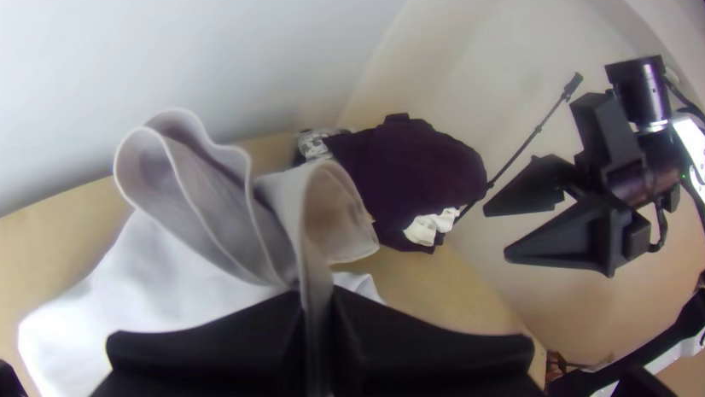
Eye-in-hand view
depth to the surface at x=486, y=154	1.580m
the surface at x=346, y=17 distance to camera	0.602m
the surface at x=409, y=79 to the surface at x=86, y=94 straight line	1.149m
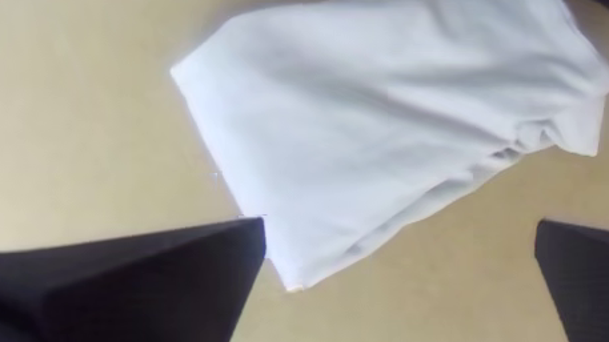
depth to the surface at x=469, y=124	0.287m
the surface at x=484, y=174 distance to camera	0.323m
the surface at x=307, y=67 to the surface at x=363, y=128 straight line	0.049m
